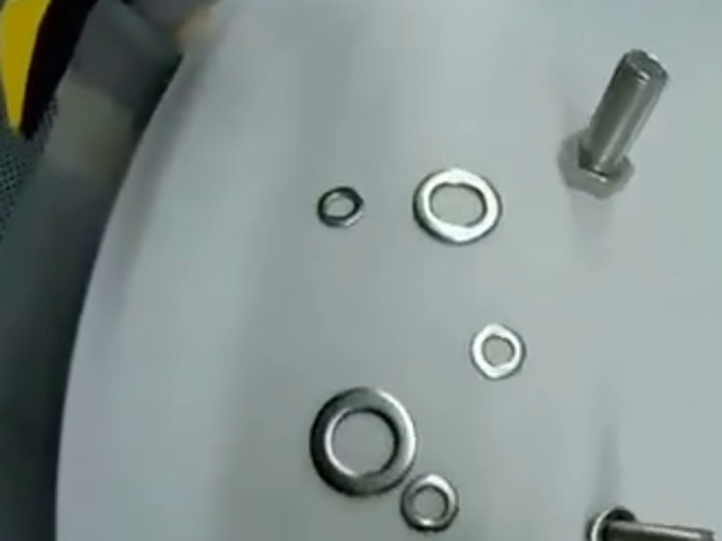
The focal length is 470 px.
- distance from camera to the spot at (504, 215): 182 millimeters
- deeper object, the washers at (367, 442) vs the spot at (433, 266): The spot at (433, 266)
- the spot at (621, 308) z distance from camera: 160 millimeters
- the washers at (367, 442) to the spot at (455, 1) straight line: 262 millimeters
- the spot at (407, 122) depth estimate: 208 millimeters
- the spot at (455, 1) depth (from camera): 259 millimeters
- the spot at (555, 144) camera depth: 198 millimeters
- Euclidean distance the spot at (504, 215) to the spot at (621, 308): 59 millimeters
